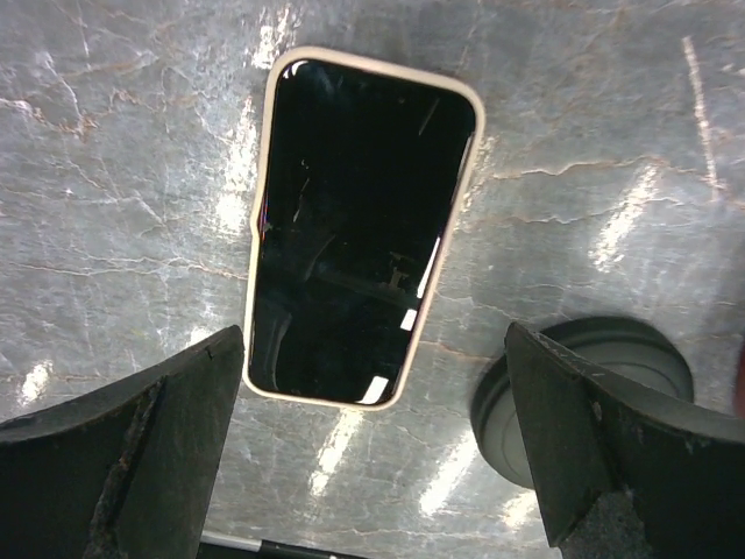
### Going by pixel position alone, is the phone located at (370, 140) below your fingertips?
No.

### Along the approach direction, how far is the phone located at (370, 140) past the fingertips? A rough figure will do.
Close to 6 cm.

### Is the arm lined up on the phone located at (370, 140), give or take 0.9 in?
no

